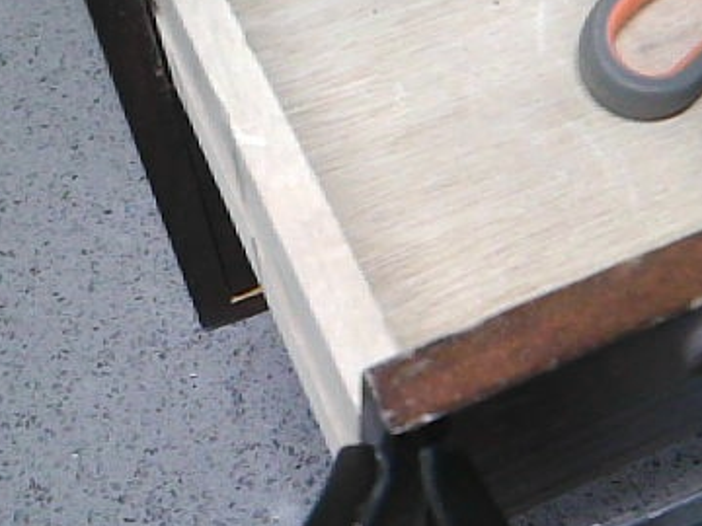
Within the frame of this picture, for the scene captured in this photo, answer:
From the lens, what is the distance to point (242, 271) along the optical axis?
314 mm

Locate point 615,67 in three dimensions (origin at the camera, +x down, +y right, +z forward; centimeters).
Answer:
(-4.6, 6.2, 22.4)

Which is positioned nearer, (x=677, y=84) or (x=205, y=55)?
(x=205, y=55)

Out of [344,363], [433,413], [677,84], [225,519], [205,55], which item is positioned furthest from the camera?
[225,519]

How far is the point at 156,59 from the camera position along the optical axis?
22.9cm

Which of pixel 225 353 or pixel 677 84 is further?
pixel 225 353

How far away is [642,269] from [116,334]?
0.246 metres

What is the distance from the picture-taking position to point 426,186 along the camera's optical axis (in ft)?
0.713

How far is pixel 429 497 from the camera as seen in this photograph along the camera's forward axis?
0.324ft

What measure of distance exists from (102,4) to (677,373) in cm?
14.4

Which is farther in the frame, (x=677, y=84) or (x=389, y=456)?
(x=677, y=84)

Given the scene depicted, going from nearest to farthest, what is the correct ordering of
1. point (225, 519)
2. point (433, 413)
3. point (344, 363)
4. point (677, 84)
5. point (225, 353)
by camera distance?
point (433, 413) < point (344, 363) < point (677, 84) < point (225, 519) < point (225, 353)

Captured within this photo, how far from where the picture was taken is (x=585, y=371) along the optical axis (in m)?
0.124

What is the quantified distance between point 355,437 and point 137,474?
0.602 feet

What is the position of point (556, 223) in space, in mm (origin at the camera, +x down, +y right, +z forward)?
(-9, 46, 213)

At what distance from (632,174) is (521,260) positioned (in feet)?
0.118

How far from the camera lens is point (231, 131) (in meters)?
0.160

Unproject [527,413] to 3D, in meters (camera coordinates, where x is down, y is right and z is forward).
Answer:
(0.020, 0.024, 0.129)

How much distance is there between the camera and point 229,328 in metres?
0.337

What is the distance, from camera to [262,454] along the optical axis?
31.2cm

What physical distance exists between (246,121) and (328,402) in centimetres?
4.9

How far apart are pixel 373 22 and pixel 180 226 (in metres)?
0.087

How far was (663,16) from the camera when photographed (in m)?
0.243
